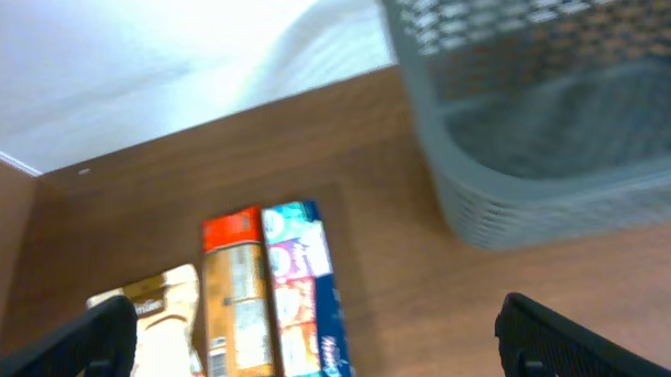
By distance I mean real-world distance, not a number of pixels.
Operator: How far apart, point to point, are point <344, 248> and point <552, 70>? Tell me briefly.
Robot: 38.9 cm
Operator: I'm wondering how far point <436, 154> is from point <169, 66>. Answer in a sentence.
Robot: It's about 49.3 cm.
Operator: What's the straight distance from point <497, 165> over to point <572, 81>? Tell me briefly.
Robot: Roughly 17.6 cm.
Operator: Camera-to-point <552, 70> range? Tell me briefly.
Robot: 50.6 cm, roughly.
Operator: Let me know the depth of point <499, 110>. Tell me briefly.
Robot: 52.4 cm, roughly.
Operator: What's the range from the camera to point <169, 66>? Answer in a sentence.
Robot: I'd estimate 55.9 cm.
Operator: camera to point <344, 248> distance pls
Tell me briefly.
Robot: Close to 50.9 cm.
